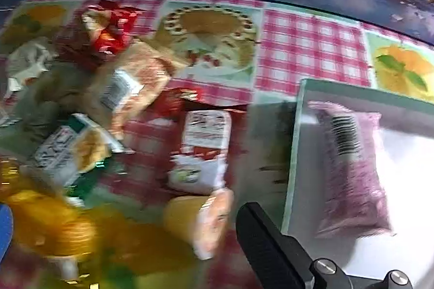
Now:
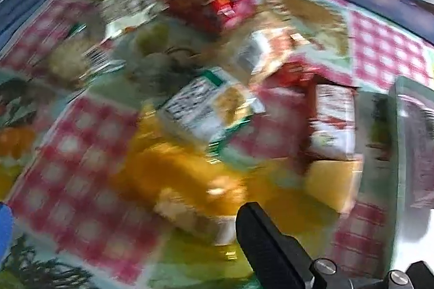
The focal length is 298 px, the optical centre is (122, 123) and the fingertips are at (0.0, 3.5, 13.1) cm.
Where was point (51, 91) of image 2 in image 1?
out of view
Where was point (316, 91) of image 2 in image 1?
[186, 119]
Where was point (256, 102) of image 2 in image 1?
[115, 143]
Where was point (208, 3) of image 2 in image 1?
[91, 43]
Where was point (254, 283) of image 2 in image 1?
out of view
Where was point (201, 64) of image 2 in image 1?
[75, 109]
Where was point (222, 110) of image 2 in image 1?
[80, 155]
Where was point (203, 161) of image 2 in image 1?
[60, 205]
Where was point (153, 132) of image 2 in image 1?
[13, 183]
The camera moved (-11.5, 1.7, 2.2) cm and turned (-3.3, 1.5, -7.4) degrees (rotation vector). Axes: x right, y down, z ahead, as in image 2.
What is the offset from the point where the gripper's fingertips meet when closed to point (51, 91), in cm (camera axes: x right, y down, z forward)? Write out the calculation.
Match in image 1: out of view, so can't triangulate
Depth by eye ≈ 28.3 cm
Right of the camera ≈ -6.9 cm
Down from the camera ≈ -3.1 cm
Offset = (right, down, depth) - fingertips = (-6.9, -3.1, 28.3) - (0.0, 3.5, 13.1) = (-6.9, -6.6, 15.2) cm
Between the fingers? no
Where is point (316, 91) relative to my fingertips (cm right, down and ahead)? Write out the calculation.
Match in image 1: (186, 119)
Lens distortion: too large to triangulate
Depth by eye ≈ 20.3 cm
Right of the camera ≈ 15.7 cm
Down from the camera ≈ -2.6 cm
Offset = (right, down, depth) - fingertips = (15.7, -2.6, 20.3) - (0.0, 3.5, 13.1) = (15.7, -6.1, 7.2) cm
Between the fingers? no
